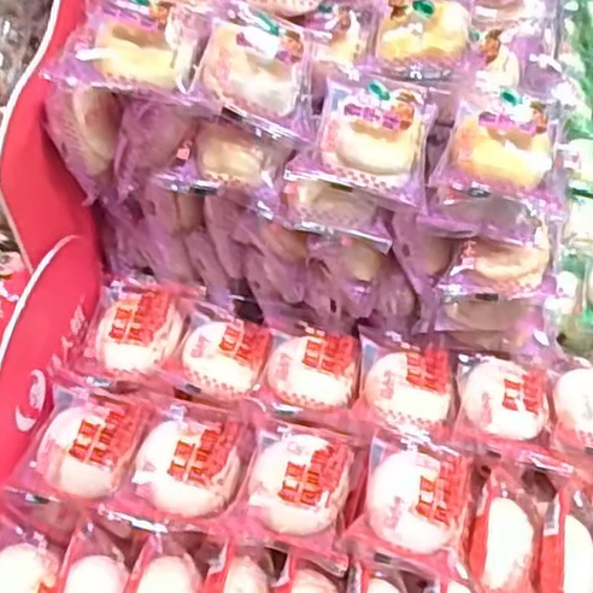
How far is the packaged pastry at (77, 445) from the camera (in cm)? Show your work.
Edge pixels: (6, 490), (147, 406)
Actual size ≈ 9.8 cm
Size in pixels = sqrt((147 - 6)^2 + (490 - 406)^2) = 164 px
Focal length ≈ 790 px
Distance = focal length * actual size / size in pixels = 790 * 9.8 / 164 = 47.2 cm
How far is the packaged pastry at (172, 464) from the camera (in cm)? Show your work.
Edge pixels: (210, 406), (167, 526)
Actual size ≈ 7.6 cm
Size in pixels = sqrt((210 - 167)^2 + (526 - 406)^2) = 127 px
Distance = focal length * actual size / size in pixels = 790 * 7.6 / 127 = 47.3 cm
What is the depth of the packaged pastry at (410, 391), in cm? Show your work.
Edge pixels: (397, 333), (397, 432)
Actual size ≈ 6.3 cm
Size in pixels = 432 - 333 = 99 px
Distance = focal length * actual size / size in pixels = 790 * 6.3 / 99 = 50.3 cm
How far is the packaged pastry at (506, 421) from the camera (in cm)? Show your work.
Edge pixels: (460, 354), (568, 474)
Actual size ≈ 10.3 cm
Size in pixels = sqrt((568 - 460)^2 + (474 - 354)^2) = 161 px
Distance = focal length * actual size / size in pixels = 790 * 10.3 / 161 = 50.5 cm
